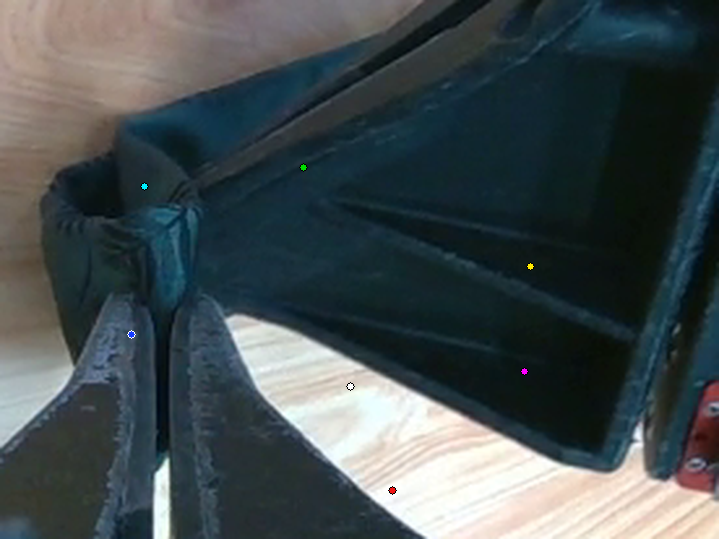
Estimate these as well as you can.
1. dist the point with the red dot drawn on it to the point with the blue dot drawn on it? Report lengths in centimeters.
14.2 cm.
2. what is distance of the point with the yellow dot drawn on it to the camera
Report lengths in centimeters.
16.1 cm.
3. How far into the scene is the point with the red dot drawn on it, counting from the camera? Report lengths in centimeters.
25.6 cm.
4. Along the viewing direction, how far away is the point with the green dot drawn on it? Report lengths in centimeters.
16.2 cm.
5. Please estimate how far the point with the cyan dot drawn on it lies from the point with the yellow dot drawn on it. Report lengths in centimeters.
5.7 cm.
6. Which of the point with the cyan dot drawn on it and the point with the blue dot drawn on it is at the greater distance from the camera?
The point with the cyan dot drawn on it.
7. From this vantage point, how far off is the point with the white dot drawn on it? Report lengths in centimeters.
24.2 cm.
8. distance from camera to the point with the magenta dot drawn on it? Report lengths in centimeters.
17.2 cm.
